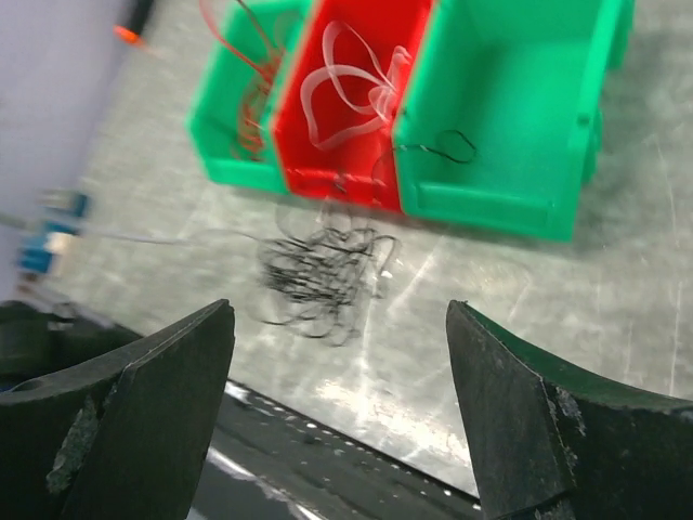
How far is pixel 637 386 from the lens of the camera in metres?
0.256

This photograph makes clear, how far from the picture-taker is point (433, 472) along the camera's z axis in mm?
300

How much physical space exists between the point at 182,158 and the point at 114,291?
195 millimetres

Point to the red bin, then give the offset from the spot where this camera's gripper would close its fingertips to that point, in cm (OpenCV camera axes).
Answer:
(325, 173), offset (-2.0, -9.0, 21.2)

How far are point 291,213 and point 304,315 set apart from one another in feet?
0.351

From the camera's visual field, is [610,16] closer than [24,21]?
Yes

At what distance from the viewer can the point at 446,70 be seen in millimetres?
319

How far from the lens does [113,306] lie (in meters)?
0.543

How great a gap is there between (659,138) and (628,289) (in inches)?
4.18

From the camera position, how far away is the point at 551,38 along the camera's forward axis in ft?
1.087

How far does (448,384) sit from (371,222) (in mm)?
152

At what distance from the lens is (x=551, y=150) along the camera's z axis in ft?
1.035

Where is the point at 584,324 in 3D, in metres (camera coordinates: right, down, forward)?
(0.150, 0.044, 0.278)

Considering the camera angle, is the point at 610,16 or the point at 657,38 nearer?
the point at 610,16

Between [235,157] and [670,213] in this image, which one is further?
[235,157]

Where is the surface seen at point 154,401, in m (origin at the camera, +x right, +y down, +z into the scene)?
(-0.043, 0.031, 0.091)

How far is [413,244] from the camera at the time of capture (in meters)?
0.355

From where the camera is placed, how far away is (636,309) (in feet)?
0.873
